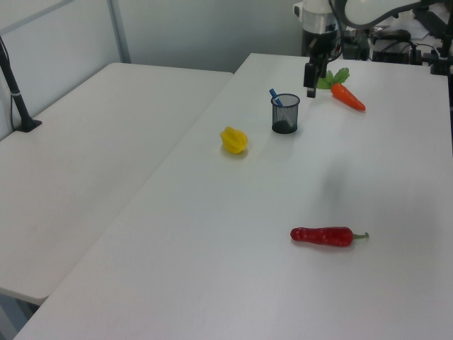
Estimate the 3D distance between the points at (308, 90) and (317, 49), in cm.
10.6
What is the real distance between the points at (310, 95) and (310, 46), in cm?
12.6
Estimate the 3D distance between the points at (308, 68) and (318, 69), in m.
0.048
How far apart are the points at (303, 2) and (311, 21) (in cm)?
4.6
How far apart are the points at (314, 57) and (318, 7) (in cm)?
12.5
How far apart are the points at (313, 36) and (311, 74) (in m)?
0.086
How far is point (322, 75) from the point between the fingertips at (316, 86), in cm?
4.4
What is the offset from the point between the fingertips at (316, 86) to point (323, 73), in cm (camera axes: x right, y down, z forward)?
2.2, -3.6, 1.6
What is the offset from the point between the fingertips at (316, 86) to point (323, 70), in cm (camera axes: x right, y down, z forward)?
1.9, -4.2, 1.1
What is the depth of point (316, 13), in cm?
92.9
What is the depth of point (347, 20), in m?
0.838
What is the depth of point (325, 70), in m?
1.117
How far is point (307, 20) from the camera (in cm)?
95.1
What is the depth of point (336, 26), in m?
0.956
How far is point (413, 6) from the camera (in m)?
0.797
